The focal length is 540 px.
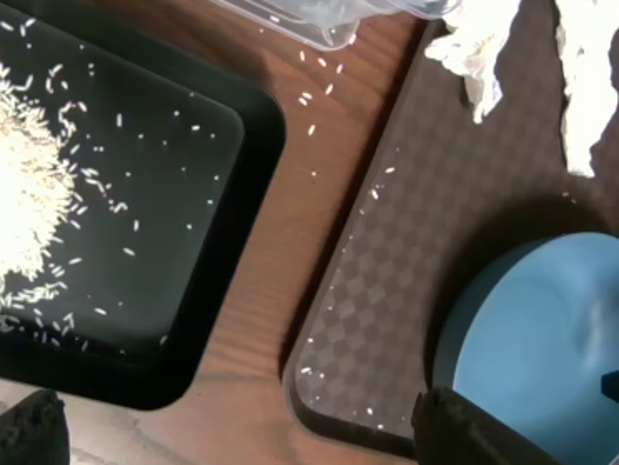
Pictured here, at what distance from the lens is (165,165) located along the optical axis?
0.306 m

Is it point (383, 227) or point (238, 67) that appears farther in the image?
point (383, 227)

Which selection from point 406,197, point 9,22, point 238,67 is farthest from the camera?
point 406,197

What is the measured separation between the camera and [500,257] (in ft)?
1.390

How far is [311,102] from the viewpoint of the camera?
34.4 cm

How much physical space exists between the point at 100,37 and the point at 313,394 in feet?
0.864

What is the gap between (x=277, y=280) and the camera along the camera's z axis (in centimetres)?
35.4

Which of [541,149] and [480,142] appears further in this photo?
[541,149]

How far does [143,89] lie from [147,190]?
0.188ft

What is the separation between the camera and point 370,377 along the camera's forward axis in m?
0.396

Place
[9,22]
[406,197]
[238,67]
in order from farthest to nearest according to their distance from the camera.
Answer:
[406,197]
[238,67]
[9,22]

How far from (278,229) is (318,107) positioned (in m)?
0.081

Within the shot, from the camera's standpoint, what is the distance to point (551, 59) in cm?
42.2

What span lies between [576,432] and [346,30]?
0.362 meters

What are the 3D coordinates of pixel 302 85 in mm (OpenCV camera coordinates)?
(-6, -91, 339)

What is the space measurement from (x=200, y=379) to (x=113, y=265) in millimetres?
95

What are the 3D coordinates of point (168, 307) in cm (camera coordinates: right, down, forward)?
(-8.6, 4.5, 32.1)

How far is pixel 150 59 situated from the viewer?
0.284m

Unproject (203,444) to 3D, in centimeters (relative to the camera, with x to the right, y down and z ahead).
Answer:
(-7.0, 13.9, 34.9)

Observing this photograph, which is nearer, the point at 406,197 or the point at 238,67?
the point at 238,67

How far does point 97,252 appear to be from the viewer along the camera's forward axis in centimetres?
29.6

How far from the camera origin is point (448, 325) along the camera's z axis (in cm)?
41.1

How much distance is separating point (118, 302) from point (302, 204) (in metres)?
0.130
